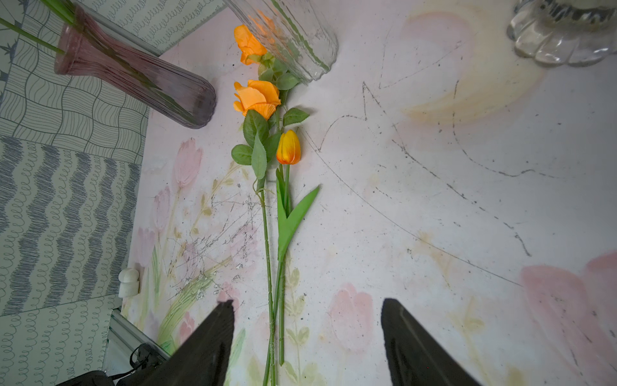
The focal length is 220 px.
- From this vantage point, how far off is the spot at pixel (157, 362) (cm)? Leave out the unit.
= 44.1
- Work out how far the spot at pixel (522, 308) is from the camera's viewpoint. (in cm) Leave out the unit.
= 17.7
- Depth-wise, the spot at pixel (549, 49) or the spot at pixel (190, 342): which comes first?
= spot at pixel (190, 342)
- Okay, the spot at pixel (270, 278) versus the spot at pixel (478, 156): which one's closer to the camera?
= spot at pixel (478, 156)
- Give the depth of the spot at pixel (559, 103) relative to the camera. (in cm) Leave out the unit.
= 18.1
